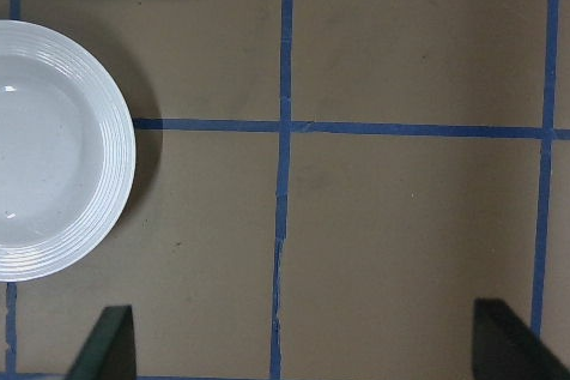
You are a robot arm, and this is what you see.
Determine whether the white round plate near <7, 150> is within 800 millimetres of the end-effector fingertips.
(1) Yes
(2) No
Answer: (1)
